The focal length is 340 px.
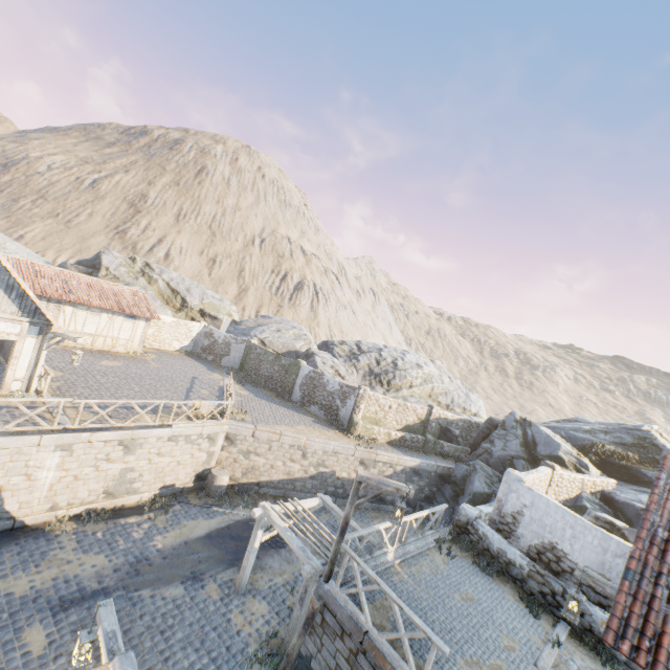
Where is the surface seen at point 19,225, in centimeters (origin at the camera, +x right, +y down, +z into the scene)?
(-4475, -1551, 4750)

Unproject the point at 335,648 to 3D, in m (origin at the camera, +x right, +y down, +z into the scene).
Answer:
(0.01, 7.55, 8.07)

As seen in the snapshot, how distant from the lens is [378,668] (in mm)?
7254

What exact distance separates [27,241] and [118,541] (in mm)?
52268

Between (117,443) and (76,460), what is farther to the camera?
(117,443)

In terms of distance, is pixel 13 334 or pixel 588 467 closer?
pixel 13 334

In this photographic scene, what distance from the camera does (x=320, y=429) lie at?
21.4 metres

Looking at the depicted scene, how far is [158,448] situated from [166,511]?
102 inches

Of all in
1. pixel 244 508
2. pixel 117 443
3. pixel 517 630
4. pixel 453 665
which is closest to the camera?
pixel 453 665

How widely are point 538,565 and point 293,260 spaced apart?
65.2m

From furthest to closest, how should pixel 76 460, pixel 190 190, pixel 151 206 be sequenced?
pixel 190 190 > pixel 151 206 > pixel 76 460

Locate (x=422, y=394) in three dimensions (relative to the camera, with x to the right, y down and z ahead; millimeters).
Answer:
(8146, 5512, 31219)

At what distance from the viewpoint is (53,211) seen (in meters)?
51.8

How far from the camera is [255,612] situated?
10.9 meters

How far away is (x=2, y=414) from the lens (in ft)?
38.0

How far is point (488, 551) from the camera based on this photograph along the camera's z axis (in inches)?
483

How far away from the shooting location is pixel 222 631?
9.98 m

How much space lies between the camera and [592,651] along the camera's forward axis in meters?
9.30

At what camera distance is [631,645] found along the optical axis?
5.12m

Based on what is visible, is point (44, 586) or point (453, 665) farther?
point (44, 586)

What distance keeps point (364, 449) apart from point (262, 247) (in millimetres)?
56969

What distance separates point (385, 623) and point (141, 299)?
1025 inches

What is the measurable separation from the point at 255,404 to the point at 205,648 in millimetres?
13631
